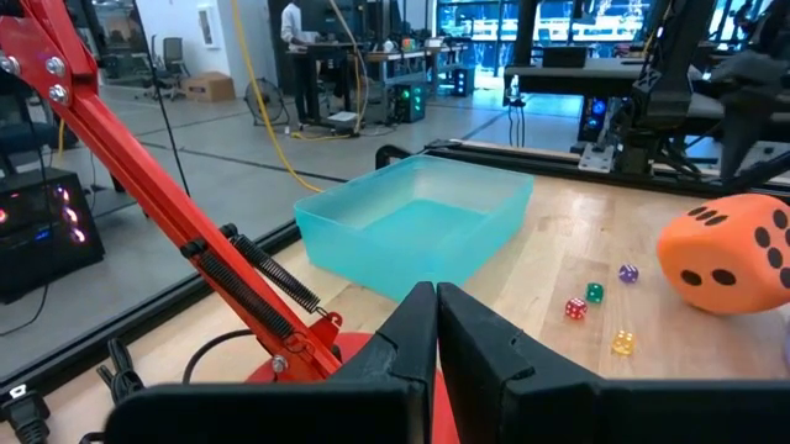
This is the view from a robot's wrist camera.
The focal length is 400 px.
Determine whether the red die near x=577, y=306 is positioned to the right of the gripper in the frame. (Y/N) Y.
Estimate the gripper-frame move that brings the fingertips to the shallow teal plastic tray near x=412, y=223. Right by 0.8 centimeters, then down by 12.5 centimeters, then forward by 41.0 centimeters.
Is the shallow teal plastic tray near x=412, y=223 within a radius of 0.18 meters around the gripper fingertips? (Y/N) N.
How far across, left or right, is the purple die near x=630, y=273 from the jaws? Right by 22.6 centimeters.
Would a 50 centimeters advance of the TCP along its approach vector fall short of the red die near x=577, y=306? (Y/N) N.
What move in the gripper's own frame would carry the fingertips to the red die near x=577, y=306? Right by 14.9 centimeters, then down by 13.4 centimeters, then forward by 21.4 centimeters.
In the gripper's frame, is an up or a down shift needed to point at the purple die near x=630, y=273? Down.
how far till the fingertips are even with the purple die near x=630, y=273 27.0 centimeters.
